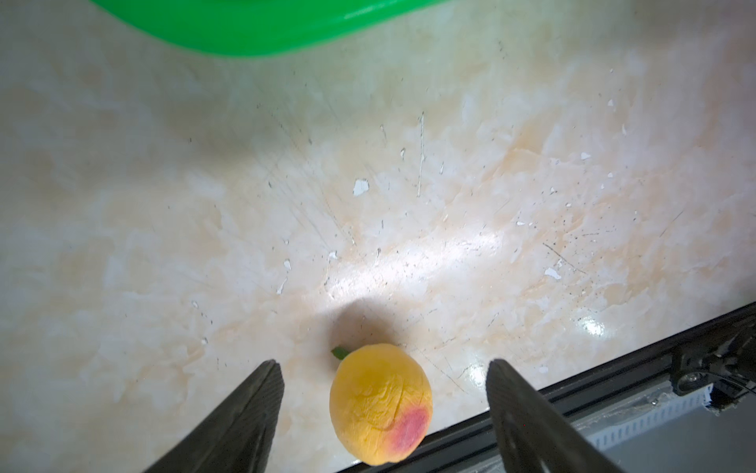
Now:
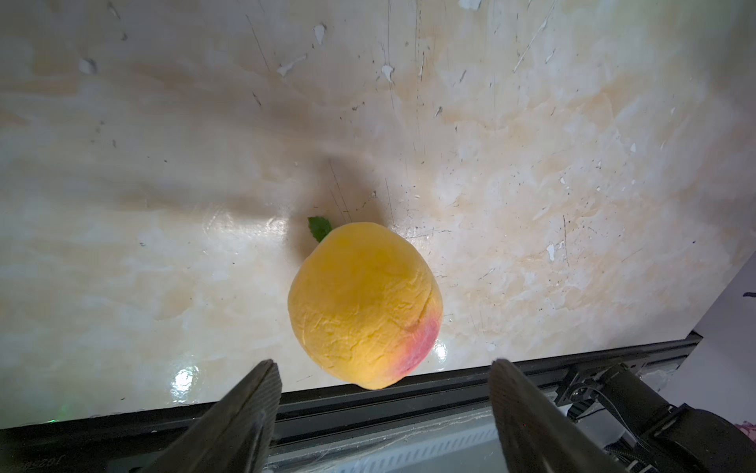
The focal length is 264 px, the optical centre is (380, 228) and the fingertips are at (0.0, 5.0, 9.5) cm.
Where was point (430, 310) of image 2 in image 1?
[405, 405]
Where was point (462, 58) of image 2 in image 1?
[375, 217]
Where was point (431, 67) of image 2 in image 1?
[358, 234]
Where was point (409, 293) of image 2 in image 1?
[382, 404]
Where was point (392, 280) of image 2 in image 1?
[369, 399]
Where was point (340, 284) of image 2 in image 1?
[343, 410]
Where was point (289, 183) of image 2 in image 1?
[310, 339]
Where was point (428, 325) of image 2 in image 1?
[406, 416]
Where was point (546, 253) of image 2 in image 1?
[547, 277]
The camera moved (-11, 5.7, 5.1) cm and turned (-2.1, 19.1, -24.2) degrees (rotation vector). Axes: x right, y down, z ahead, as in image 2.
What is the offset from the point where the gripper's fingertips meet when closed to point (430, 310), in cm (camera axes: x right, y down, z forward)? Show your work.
In image 1: (405, 405)
Lens distortion: small
With the camera's turn undone = (405, 405) rotated by (2.1, -19.1, 24.2) degrees = (241, 379)
Disparity in x = 241 - 430 = -189 px
Pixels from centre = 241 - 380 = -139 px
Depth = (focal length · move right - pixels from centre · move ahead) / disparity = (264 · (-11) - (-139) · 5.1) / (-189) = (-2904 - (-708.9)) / (-189) = -2195.1 / (-189) = 11.6 cm
Right of the camera ≈ 2.2 cm
Down from the camera ≈ 3.3 cm
Offset = (right, down, depth) - fingertips = (2.2, 3.3, 11.6) - (0.0, 5.0, 9.5) = (2.2, -1.7, 2.1) cm
Would the fingertips close on that exact spot? no
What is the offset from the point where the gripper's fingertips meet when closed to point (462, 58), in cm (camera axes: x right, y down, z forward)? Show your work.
In image 1: (375, 217)
Lens distortion: small
With the camera's turn undone = (375, 217) rotated by (2.1, -19.1, 24.2) degrees = (293, 186)
Disparity in x = 293 - 462 = -169 px
Pixels from centre = 293 - 380 = -87 px
Depth = (focal length · move right - pixels from centre · move ahead) / disparity = (264 · (-11) - (-87) · 5.1) / (-169) = (-2904 - (-443.7)) / (-169) = -2460.3 / (-169) = 14.6 cm
Right of the camera ≈ 4.5 cm
Down from the camera ≈ -8.8 cm
Offset = (right, down, depth) - fingertips = (4.5, -8.8, 14.6) - (0.0, 5.0, 9.5) = (4.5, -13.8, 5.1) cm
Would the fingertips close on that exact spot? no
